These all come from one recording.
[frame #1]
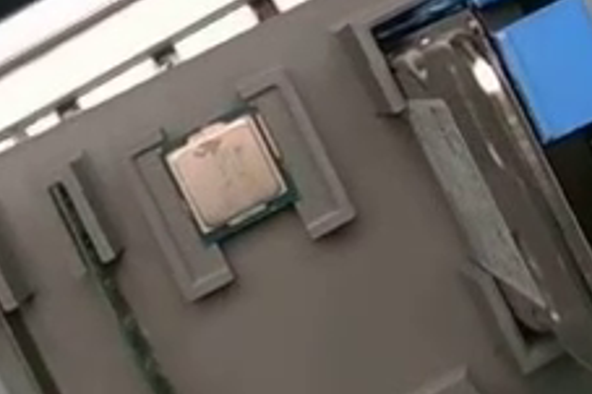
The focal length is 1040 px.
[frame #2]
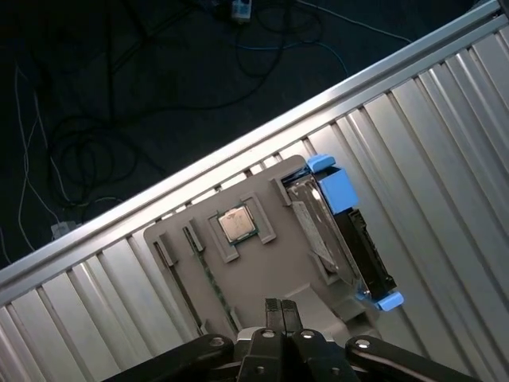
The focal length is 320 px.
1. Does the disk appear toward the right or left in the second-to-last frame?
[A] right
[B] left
[A] right
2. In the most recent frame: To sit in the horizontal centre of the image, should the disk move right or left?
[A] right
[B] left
[B] left
